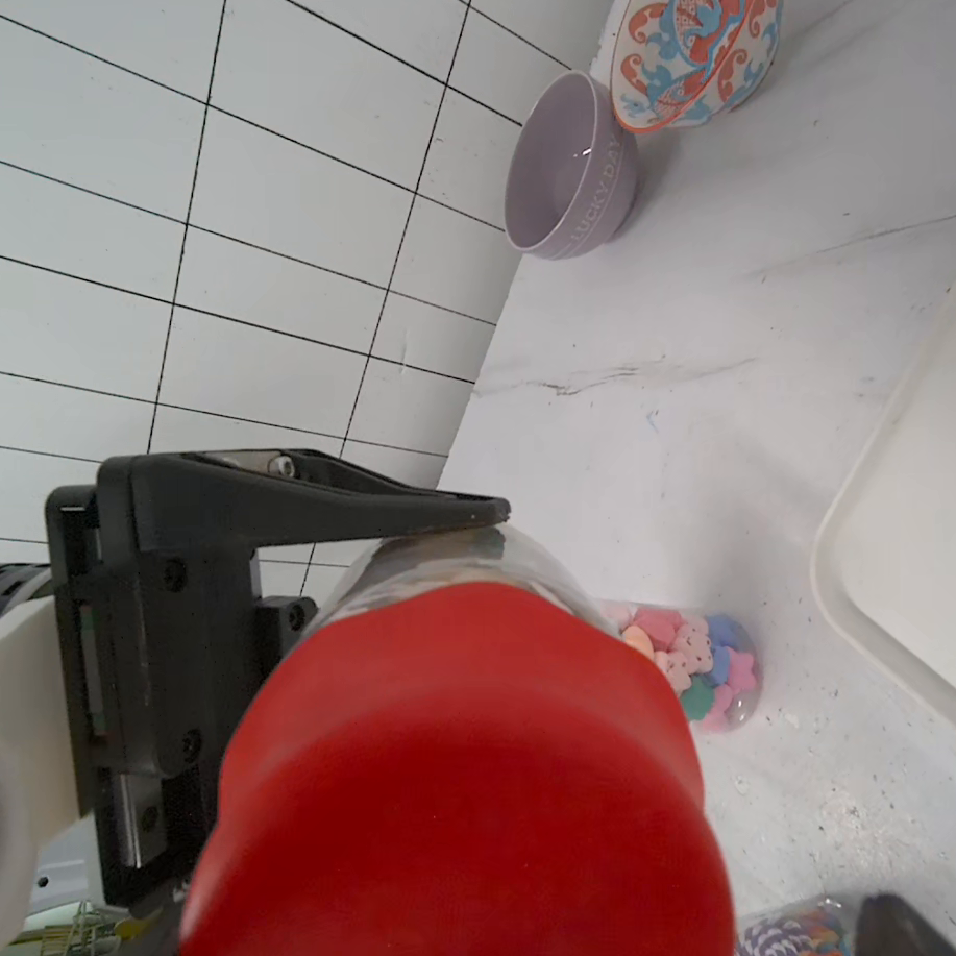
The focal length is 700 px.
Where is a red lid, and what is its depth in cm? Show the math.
Position in the image: (459, 953)
Edges: (197, 871), (724, 871)
Size in pixels = 724 - 197 = 527 px
Real size ≈ 5.6 cm
Distance from the camera = focal length · real size / size in pixels = 700 · 5.6 / 527 = 7.4 cm
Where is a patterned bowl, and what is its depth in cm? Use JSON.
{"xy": [695, 35], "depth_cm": 44.8}
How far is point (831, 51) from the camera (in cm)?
37.7
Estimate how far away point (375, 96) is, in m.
0.560
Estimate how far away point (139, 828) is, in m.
0.175
